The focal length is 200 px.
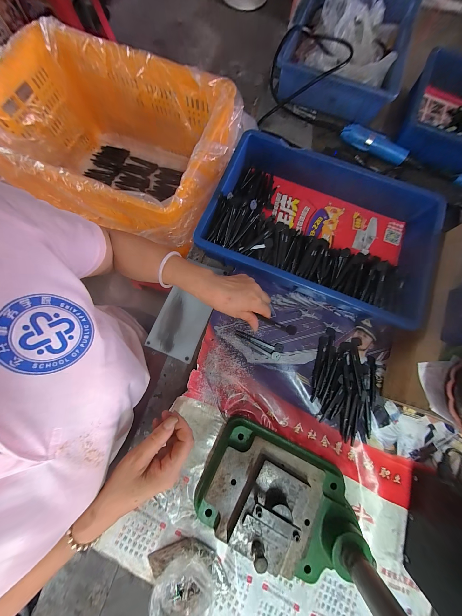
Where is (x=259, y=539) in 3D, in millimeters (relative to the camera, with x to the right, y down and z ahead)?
(40, 329, 278)

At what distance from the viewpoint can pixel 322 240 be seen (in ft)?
1.34

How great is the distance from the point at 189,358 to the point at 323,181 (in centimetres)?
48.8

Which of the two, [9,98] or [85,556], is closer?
[85,556]

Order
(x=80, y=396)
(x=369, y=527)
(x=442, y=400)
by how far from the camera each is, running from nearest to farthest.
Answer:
1. (x=80, y=396)
2. (x=442, y=400)
3. (x=369, y=527)

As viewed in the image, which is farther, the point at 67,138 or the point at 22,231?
the point at 67,138

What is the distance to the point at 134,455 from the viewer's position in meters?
0.24

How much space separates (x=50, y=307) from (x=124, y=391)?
0.13 meters

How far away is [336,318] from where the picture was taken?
1.356 ft

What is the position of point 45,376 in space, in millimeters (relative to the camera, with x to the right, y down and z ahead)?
(-177, 65, 187)

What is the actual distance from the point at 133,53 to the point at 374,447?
36.73 inches

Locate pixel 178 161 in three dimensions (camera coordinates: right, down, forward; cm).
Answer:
(-16.7, -46.4, 62.3)

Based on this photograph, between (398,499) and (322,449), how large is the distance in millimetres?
138

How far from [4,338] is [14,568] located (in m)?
0.20

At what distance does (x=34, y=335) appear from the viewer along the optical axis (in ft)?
0.59

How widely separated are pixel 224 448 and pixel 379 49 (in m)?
1.05

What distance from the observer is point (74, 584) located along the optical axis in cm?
30.1

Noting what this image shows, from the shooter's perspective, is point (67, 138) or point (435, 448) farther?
point (67, 138)

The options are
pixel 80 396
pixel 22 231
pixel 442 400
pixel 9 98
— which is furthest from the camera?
pixel 9 98

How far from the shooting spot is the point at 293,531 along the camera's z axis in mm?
262

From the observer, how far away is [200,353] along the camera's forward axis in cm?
35.8

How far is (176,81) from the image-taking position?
433mm

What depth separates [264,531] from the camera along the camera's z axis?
0.28m
